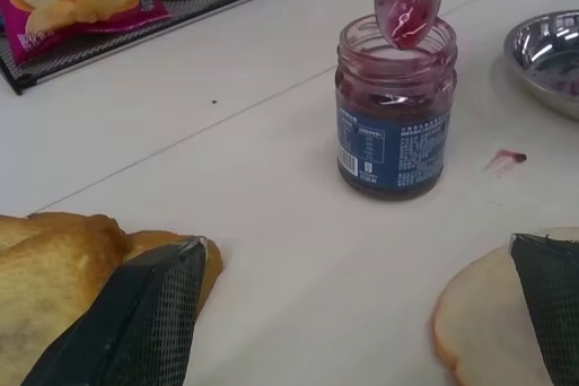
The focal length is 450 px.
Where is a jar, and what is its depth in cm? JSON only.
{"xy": [395, 93], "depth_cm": 18.8}
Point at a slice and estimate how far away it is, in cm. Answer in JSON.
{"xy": [485, 341], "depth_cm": 16.3}
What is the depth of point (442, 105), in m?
0.198
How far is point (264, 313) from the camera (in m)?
0.191
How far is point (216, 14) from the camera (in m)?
0.426
